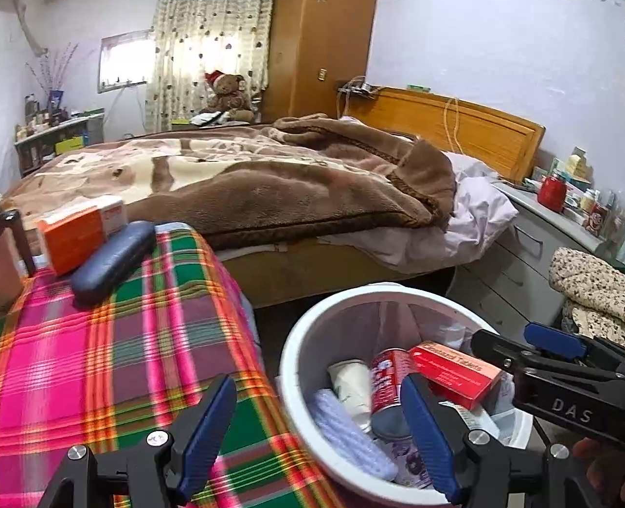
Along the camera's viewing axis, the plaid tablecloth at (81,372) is 7.5 inches out.
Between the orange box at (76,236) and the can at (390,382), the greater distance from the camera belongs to the orange box.
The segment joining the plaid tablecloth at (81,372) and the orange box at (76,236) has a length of 7.7 inches.
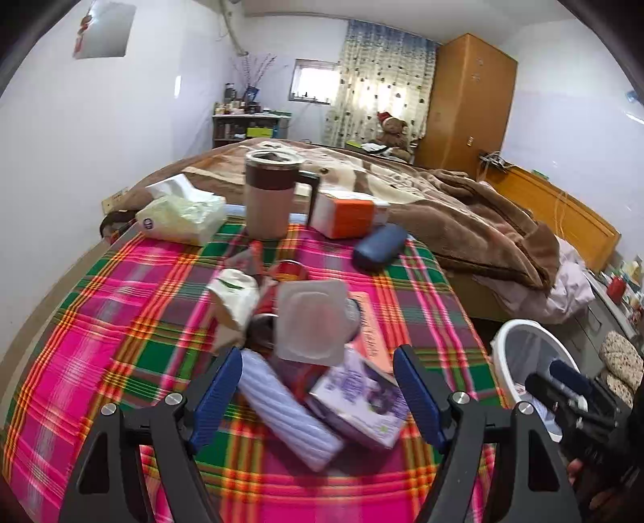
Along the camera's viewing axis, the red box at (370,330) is 10.0 inches out.
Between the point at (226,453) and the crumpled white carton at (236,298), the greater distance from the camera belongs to the crumpled white carton at (236,298).
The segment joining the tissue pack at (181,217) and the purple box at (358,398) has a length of 13.1 inches.
